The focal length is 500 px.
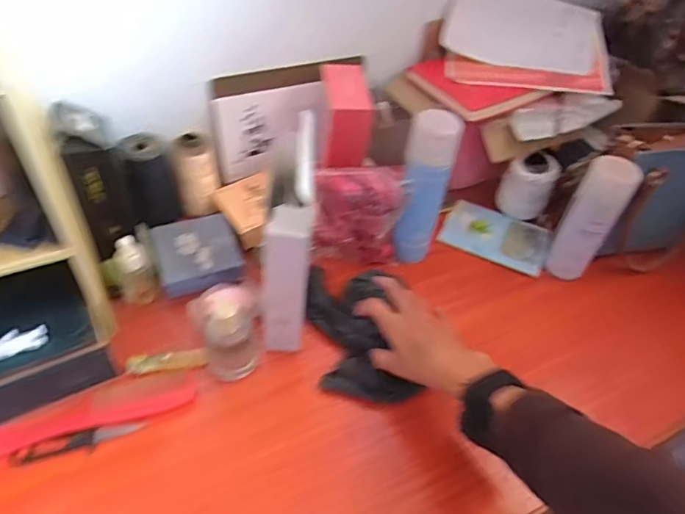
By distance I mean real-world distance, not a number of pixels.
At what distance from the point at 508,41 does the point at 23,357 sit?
81.9 centimetres

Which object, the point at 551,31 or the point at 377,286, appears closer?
the point at 377,286

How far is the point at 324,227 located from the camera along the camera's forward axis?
0.602 m

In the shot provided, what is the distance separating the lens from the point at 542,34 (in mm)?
788

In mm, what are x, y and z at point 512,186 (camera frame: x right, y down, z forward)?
(241, -100, 712)

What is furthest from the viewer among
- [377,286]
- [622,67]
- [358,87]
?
[622,67]

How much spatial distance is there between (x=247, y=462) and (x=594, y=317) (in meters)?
0.545

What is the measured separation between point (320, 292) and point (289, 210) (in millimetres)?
191

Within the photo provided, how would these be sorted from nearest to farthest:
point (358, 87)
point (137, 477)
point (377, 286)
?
point (137, 477) < point (377, 286) < point (358, 87)

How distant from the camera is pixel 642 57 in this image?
0.681 m

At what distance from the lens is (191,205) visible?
0.675m

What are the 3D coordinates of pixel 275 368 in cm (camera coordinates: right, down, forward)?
(-7.1, 11.9, 53.7)

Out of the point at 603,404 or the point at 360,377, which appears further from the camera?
the point at 603,404

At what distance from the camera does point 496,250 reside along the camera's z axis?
27.23 inches

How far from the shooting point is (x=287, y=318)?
50.9cm

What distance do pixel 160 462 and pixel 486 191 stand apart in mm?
555

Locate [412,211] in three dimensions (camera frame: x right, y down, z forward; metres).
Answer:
(0.083, -0.055, 0.598)

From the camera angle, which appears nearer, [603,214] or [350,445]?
[350,445]

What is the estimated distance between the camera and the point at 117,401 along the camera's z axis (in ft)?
1.642

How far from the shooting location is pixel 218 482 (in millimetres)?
489

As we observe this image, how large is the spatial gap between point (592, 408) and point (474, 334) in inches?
7.75

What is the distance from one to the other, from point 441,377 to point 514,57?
623mm

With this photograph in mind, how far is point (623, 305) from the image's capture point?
74.0cm
